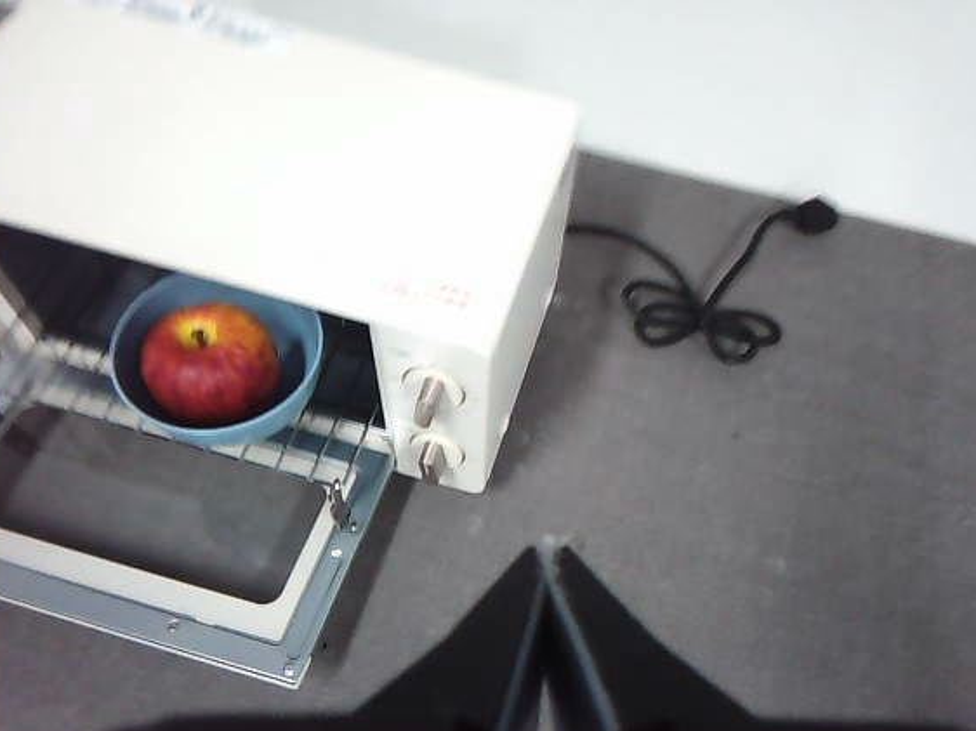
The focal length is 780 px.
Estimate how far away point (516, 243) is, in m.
0.445
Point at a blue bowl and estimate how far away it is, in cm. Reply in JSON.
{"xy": [296, 325], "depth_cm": 47.9}
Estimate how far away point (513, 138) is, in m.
0.488
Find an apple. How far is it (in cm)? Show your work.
Location: (211, 365)
Endpoints: (210, 302), (210, 424)
Size in pixels = 424 − 302 = 122 px
True size ≈ 7.2 cm
Distance = focal length × true size ÷ size in pixels = 780 × 7.2 ÷ 122 = 46.0 cm
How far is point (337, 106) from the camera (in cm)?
48.3
